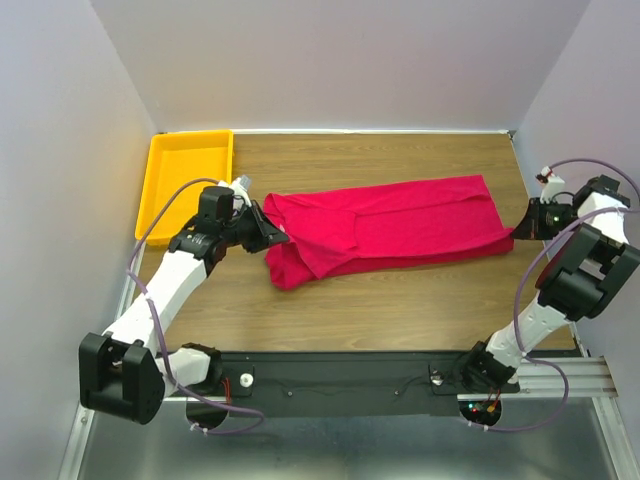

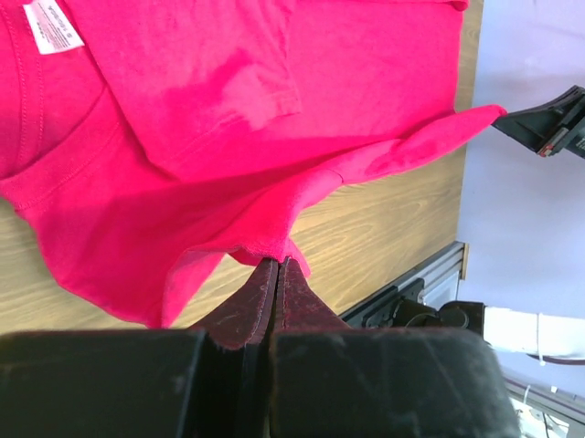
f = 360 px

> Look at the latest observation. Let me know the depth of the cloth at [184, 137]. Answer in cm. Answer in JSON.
{"value_cm": 26.7}
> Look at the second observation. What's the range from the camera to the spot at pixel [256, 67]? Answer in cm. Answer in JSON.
{"value_cm": 30.7}
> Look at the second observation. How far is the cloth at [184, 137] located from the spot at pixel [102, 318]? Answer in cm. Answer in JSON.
{"value_cm": 14.8}
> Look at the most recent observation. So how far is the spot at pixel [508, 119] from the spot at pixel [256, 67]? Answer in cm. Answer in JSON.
{"value_cm": 43.5}
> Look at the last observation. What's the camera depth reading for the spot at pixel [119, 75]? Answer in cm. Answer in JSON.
{"value_cm": 22.9}
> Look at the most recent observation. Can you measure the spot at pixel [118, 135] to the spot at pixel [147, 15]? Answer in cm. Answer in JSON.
{"value_cm": 8.3}
